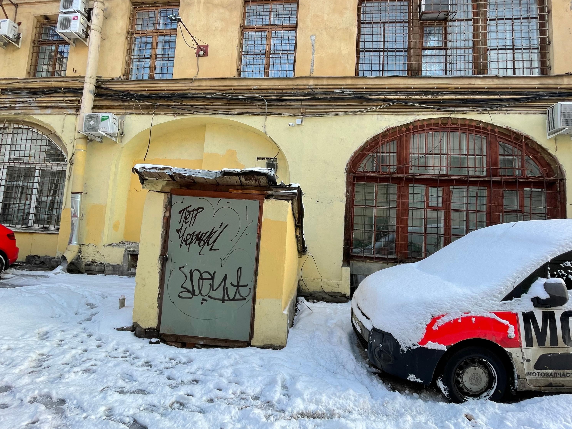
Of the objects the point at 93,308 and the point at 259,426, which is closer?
the point at 259,426

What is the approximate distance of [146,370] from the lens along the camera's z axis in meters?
3.54

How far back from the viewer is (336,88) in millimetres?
7733

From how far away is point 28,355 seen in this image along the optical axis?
12.1 feet

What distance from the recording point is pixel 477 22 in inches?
309

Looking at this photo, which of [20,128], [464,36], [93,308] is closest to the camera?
[93,308]

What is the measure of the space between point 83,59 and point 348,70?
7.00 meters

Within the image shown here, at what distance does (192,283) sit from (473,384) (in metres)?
3.20

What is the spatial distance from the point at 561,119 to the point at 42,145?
40.7 ft

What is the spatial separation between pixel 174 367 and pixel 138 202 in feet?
20.9

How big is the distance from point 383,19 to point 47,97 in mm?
8860

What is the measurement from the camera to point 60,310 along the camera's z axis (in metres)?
5.10

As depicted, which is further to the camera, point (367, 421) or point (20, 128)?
point (20, 128)

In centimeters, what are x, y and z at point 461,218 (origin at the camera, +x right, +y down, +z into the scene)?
(385, 9, 741)

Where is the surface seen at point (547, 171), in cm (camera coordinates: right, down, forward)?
(559, -92, 718)

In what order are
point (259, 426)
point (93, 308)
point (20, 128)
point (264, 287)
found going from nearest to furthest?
point (259, 426)
point (264, 287)
point (93, 308)
point (20, 128)

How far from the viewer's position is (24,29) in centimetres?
947

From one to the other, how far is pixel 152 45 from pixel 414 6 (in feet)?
22.1

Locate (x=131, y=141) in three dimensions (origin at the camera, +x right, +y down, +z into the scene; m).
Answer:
(-3.90, -1.85, 8.59)

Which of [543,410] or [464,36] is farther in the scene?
[464,36]

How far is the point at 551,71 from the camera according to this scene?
731 centimetres

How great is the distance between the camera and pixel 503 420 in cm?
265

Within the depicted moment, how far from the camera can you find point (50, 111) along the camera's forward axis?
9.00 m
